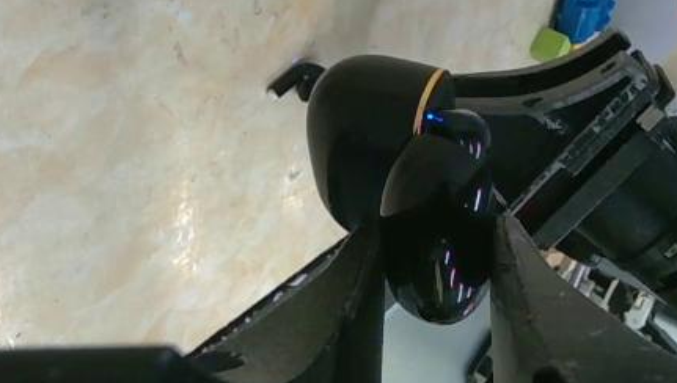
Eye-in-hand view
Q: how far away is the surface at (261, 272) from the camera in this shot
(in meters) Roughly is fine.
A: 0.38 meters
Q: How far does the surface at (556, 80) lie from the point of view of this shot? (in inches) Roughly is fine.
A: 12 inches
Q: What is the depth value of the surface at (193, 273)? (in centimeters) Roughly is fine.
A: 33 centimeters
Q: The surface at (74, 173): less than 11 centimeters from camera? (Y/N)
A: N
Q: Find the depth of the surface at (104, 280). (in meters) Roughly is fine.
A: 0.28 meters
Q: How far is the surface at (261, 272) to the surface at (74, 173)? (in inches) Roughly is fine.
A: 6 inches
